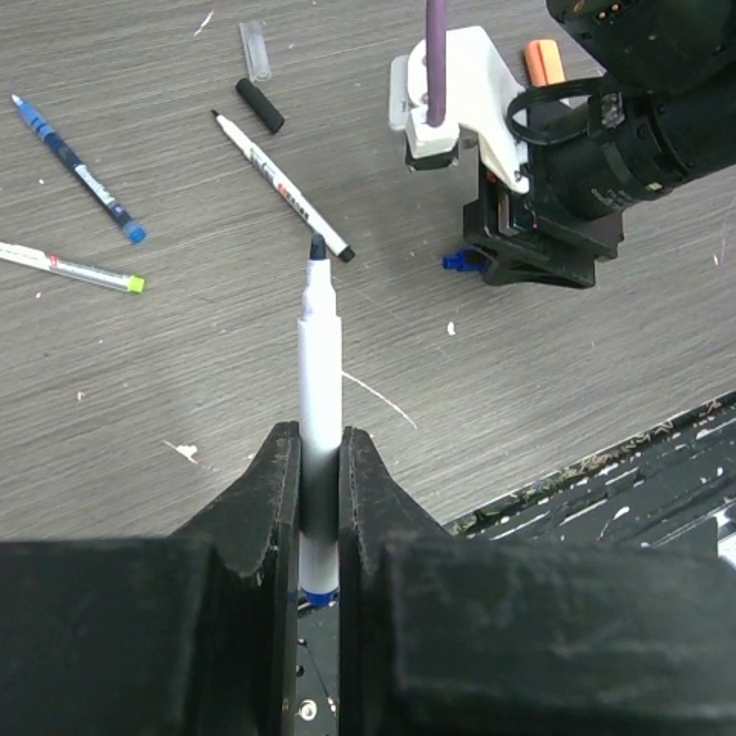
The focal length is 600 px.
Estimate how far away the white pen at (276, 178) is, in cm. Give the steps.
Physical size ≈ 13.4 cm
Opposite edges: (212, 110), (351, 258)
Size in the image = √((351 - 212)² + (258 - 110)²) = 203 px
Depth = focal length · physical size / size in the image = 600 · 13.4 / 203 = 39.6 cm
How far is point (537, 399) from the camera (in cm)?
40.9
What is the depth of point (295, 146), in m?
0.406
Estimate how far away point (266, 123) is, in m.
0.399
